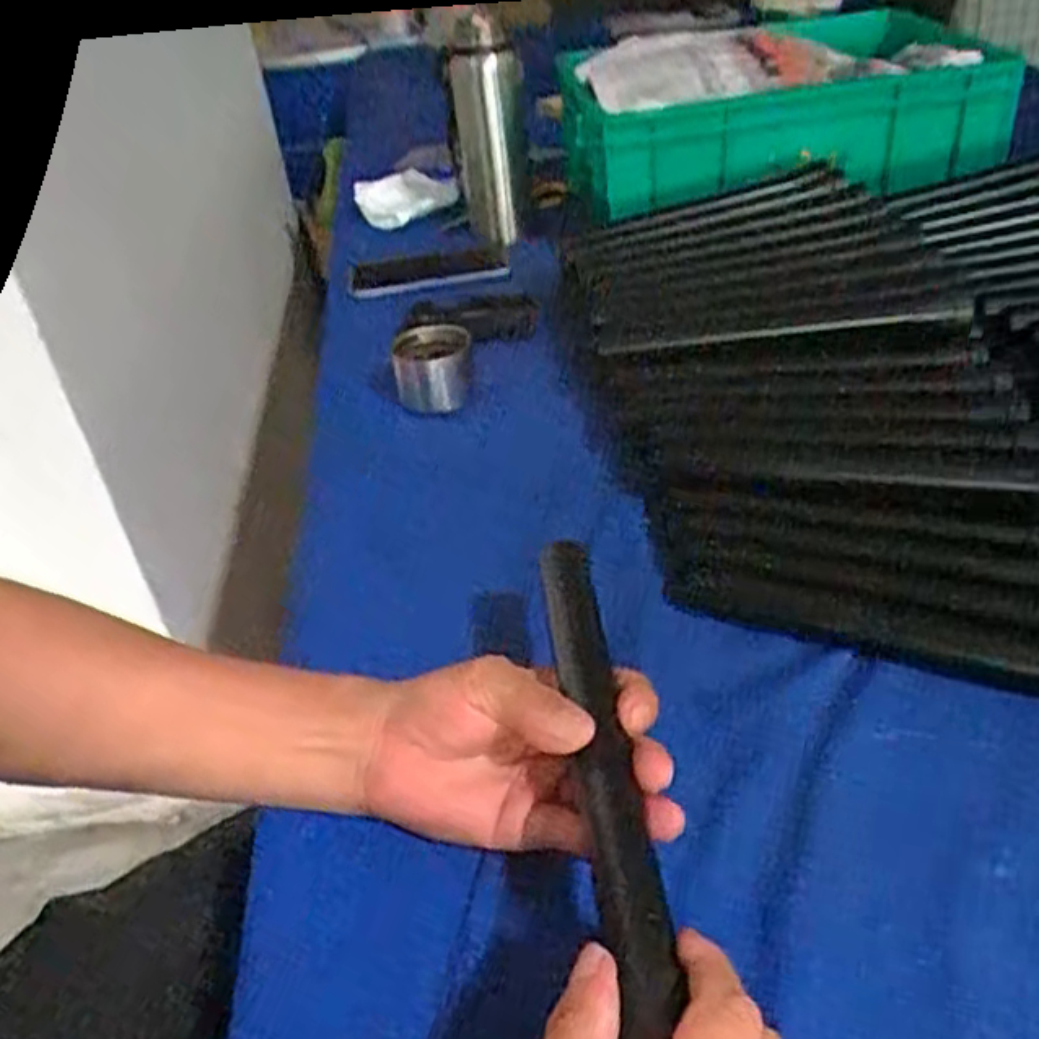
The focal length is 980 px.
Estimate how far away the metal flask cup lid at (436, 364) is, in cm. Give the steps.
Endpoints: (432, 323), (432, 415)
Actual size: about 6.9 cm
Size in the image = 415 - 323 = 92 px
Distance = focal length * actual size / size in the image = 980 * 6.9 / 92 = 73.5 cm
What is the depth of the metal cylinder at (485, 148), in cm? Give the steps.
Endpoints: (487, 49), (493, 247)
Actual size: about 18.8 cm
Size in the image = sqrt((493 - 487)^2 + (247 - 49)^2) = 198 px
Distance = focal length * actual size / size in the image = 980 * 18.8 / 198 = 93.1 cm
